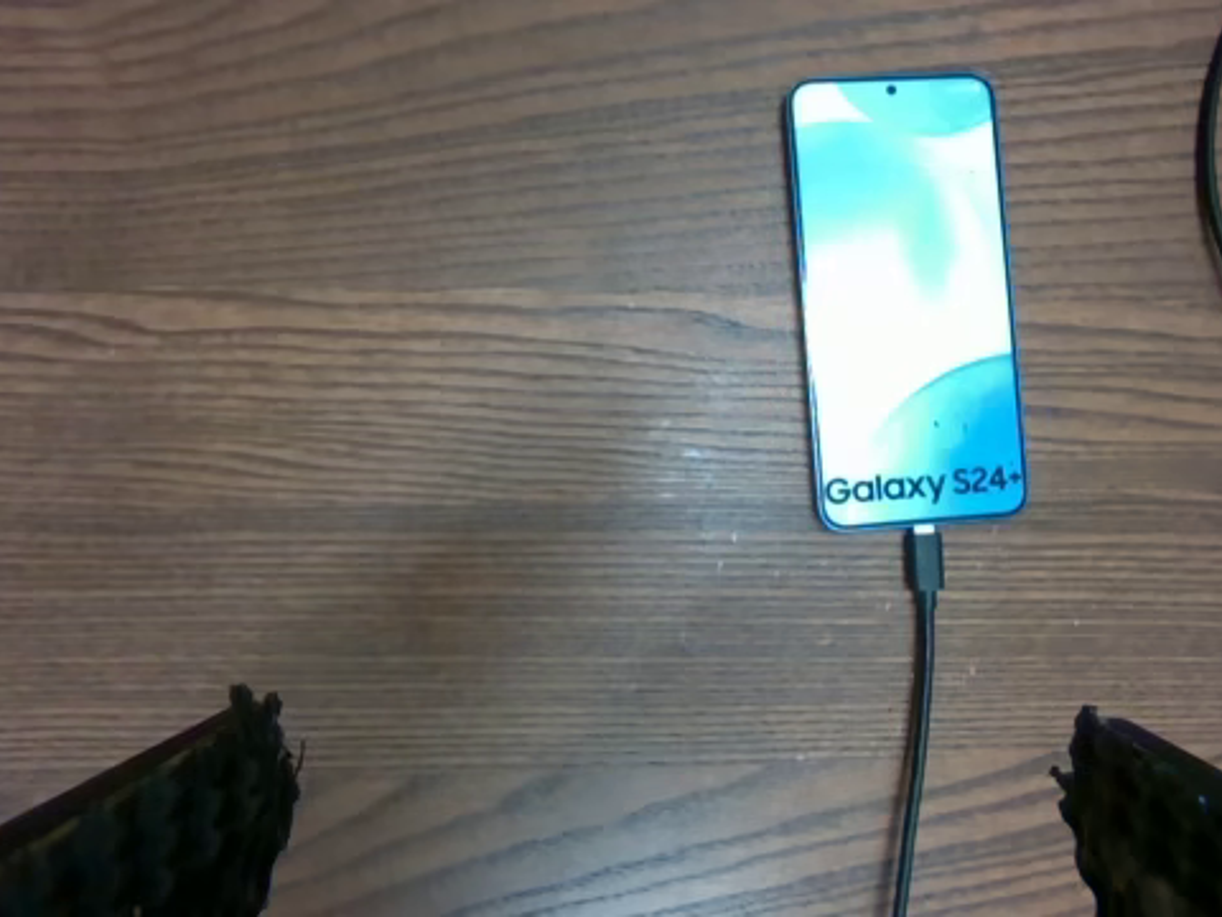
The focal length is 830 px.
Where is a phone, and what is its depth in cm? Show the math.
Location: (892, 136)
Edges: (888, 76), (925, 523)
Span in pixels = sqrt((925 - 888)**2 + (523 - 76)**2) = 449 px
Real span ~ 15.7 cm
Distance = focal length * real span / span in pixels = 830 * 15.7 / 449 = 29.0 cm
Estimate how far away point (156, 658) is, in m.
0.272
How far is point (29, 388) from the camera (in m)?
0.271
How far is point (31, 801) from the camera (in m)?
0.268
